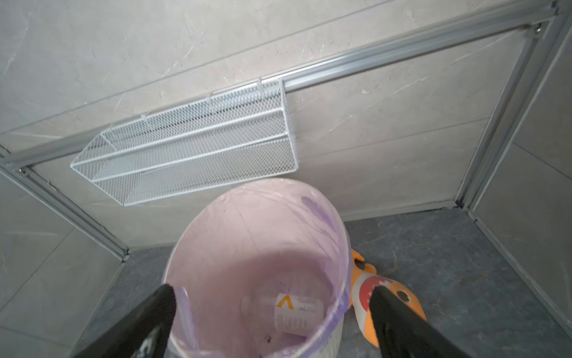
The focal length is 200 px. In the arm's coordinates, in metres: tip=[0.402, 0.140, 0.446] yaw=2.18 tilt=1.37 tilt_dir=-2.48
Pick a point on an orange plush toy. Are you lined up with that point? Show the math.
Orange plush toy: at (366, 280)
Going straight down, the gripper lands: below the image
Gap right in the image ≈ 0.111 m
Gap up in the image ≈ 0.152 m
Image right, in the arm's axes = (cos(yaw), sin(yaw)) = (cos(2.18), sin(2.18)) = (-0.572, 0.820)
Image up, in the arm's axes = (-sin(yaw), cos(yaw)) = (-0.820, -0.572)
Move = gap right · image right + gap up · image up = 0.111 · (-0.572, 0.820) + 0.152 · (-0.820, -0.572) = (-0.188, 0.004) m
Goal = tip + move = (0.402, 0.140) + (-0.188, 0.004) = (0.214, 0.144) m
Length of the move = √((-0.188)² + 0.004²) = 0.188 m
Lined up (within 0.02 m)? 0.188 ≥ 0.02, so no
